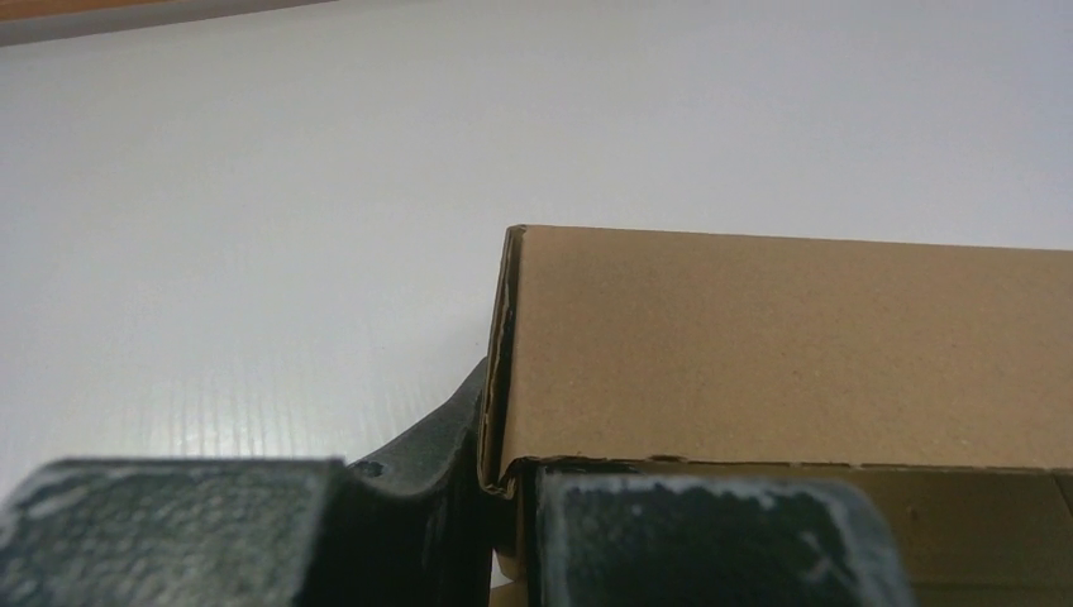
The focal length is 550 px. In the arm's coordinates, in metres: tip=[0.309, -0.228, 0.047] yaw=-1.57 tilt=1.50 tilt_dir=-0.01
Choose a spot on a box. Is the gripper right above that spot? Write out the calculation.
Box: pixel (716, 354)
Spot straight below the gripper: (512, 370)
Error right in the picture ≈ 0.033 m
Error up in the picture ≈ -0.025 m, ignoring height (the point only appears above the landing spot because of the viewpoint)
Picture right, in the arm's axes = (cos(yaw), sin(yaw)) = (cos(-1.57), sin(-1.57)) = (0.001, -1.000)
Picture up, in the arm's axes = (-sin(yaw), cos(yaw)) = (1.000, 0.001)
Move = error right × picture right + error up × picture up = 0.033 × (0.001, -1.000) + (-0.025) × (1.000, 0.001) = (-0.025, -0.033) m
Goal = tip + move = (0.309, -0.228) + (-0.025, -0.033) = (0.284, -0.261) m
Length of the move = √((-0.025)² + (-0.033)²) = 0.041 m
Lined up (within 0.02 m)? 0.041 ≥ 0.02, so no
